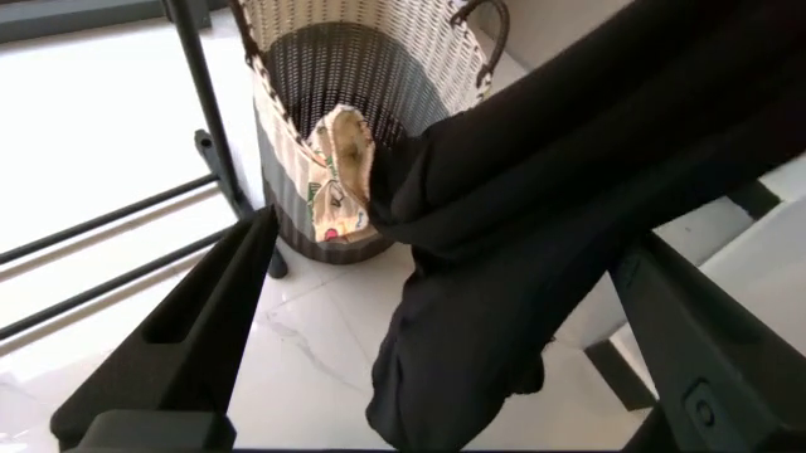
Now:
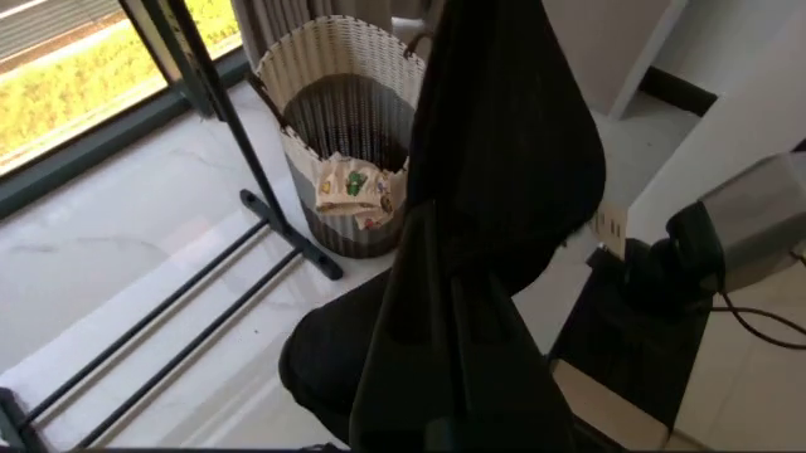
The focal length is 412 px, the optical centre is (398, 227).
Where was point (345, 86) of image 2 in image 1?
[364, 42]
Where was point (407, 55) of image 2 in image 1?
[455, 23]
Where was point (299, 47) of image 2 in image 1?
out of view
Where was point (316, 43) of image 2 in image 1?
out of view
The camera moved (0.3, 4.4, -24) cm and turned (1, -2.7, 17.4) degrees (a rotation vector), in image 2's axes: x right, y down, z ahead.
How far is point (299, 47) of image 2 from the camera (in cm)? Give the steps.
Match in image 1: out of view, so can't triangulate
Estimated depth ≈ 92.9 cm
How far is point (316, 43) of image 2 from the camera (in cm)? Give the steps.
Match in image 1: out of view, so can't triangulate
Estimated depth ≈ 95.8 cm
